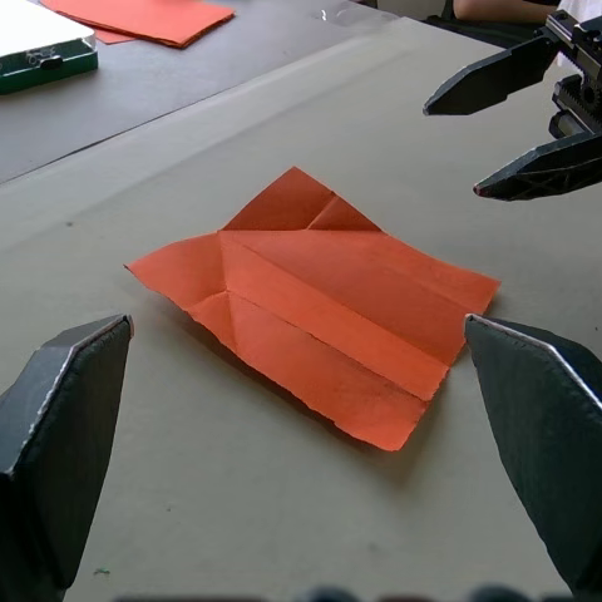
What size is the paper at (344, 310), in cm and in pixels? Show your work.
Actual size: about 13.8 cm
Endpoints: (215, 233), (447, 372)
Size in the image = sqrt((447 - 215)^2 + (372 - 233)^2) = 270 px
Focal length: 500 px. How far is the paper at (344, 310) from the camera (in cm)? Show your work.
Distance from the camera = focal length * actual size / size in the image = 500 * 13.8 / 270 = 25.6 cm
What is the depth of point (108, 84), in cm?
39.5
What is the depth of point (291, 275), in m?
0.260
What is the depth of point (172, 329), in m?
0.227
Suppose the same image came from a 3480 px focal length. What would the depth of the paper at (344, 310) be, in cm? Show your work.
Distance from the camera = focal length * actual size / size in the image = 3480 * 13.8 / 270 = 177.9 cm
